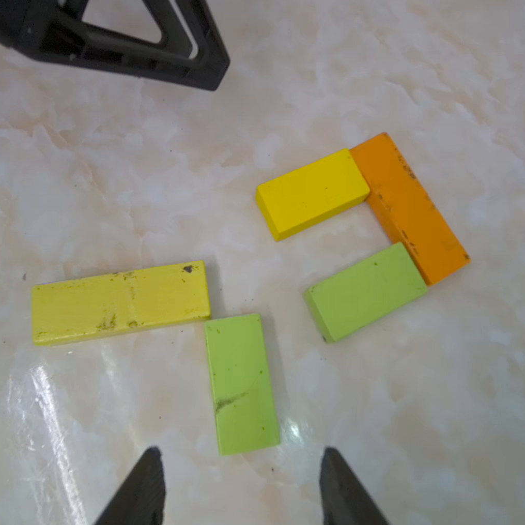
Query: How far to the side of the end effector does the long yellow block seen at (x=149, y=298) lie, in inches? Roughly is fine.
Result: 2 inches left.
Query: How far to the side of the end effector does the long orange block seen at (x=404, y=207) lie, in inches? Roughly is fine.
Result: 3 inches right.
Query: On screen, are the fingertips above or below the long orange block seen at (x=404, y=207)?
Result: Below.
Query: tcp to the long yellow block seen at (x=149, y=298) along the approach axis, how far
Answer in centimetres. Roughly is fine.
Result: 9 centimetres.
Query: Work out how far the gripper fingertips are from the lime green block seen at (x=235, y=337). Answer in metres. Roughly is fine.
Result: 0.08 metres.
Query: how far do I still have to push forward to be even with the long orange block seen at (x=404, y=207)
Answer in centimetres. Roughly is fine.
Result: 13 centimetres.
